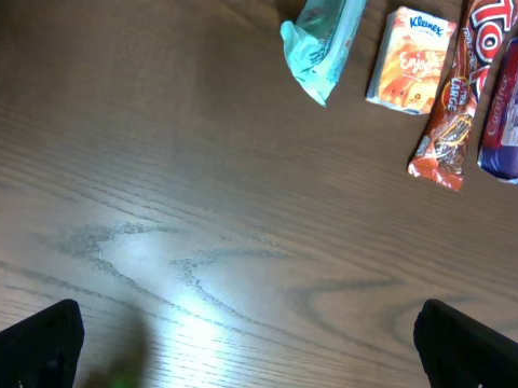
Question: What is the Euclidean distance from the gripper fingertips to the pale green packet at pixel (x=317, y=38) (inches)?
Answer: 8.9

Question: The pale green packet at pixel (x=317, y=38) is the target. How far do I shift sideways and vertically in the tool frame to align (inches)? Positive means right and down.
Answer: 2.0, -2.5

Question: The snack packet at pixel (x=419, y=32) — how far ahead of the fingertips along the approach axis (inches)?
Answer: 9.1

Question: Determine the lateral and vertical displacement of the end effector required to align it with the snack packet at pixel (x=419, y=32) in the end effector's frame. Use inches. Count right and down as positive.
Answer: 5.3, -2.6

